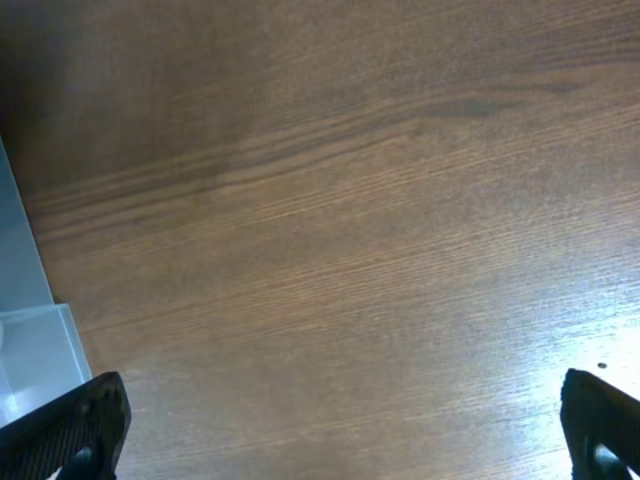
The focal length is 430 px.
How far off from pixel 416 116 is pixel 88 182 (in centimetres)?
23.0

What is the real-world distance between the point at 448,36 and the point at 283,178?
5.44 inches

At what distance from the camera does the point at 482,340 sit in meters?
0.276

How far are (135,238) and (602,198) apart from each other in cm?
30.8

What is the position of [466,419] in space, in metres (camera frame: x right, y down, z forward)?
(0.096, 0.118, 0.281)

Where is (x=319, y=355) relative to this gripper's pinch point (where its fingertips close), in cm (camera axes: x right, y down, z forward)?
(-0.3, 4.3, 19.7)

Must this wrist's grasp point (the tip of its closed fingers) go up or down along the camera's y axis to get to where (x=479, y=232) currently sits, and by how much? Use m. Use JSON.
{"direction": "up", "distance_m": 0.039}

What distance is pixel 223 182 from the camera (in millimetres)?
294

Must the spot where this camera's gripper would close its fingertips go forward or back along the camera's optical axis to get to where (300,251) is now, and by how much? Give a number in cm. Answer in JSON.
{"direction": "forward", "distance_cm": 19.5}

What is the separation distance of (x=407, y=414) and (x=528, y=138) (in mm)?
195

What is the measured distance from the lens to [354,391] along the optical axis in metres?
0.290

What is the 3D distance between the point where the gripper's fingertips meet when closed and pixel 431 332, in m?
0.200

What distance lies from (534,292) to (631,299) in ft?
0.194

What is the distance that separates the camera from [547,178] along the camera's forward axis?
0.265 metres

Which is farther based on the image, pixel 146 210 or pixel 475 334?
pixel 146 210

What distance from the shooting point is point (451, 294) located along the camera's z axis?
0.910 ft

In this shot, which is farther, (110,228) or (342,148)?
(110,228)

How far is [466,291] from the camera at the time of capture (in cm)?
27.6

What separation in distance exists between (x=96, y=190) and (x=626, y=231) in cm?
35.1

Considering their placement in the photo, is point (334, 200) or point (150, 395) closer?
point (334, 200)

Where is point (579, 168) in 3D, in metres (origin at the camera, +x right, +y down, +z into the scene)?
(0.161, -0.044, 0.262)

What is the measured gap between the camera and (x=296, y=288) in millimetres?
292

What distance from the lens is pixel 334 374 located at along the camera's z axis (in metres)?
0.291

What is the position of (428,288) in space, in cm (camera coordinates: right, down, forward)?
(7.1, 3.2, 27.9)

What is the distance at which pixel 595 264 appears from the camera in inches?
10.37
